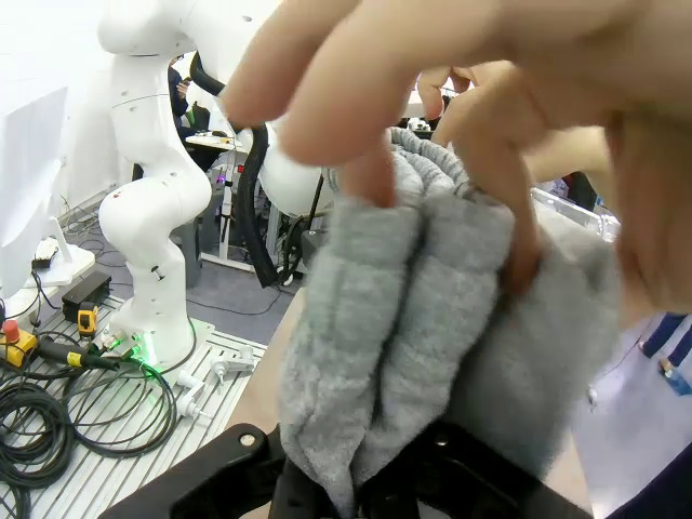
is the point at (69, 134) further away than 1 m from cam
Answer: Yep
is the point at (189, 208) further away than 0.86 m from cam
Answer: Nope
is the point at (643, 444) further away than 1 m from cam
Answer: Yep
